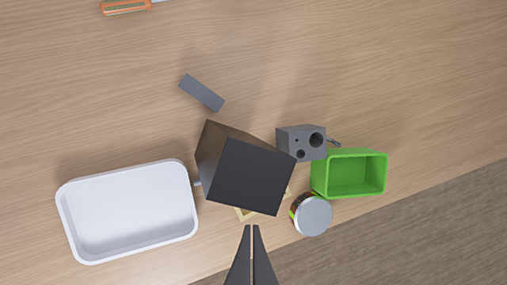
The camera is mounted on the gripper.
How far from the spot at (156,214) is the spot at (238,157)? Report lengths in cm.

approximately 28 centimeters

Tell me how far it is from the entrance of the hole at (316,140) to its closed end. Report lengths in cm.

approximately 4 centimeters

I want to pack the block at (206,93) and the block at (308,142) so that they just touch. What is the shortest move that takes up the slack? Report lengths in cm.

approximately 11 centimeters

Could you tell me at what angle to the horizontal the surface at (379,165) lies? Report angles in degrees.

approximately 90°

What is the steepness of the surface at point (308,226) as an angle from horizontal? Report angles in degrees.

approximately 0°

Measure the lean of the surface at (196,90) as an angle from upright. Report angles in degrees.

approximately 90°

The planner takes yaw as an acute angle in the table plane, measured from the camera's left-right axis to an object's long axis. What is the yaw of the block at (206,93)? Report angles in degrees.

approximately 36°

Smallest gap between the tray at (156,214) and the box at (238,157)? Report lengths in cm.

approximately 2 centimeters

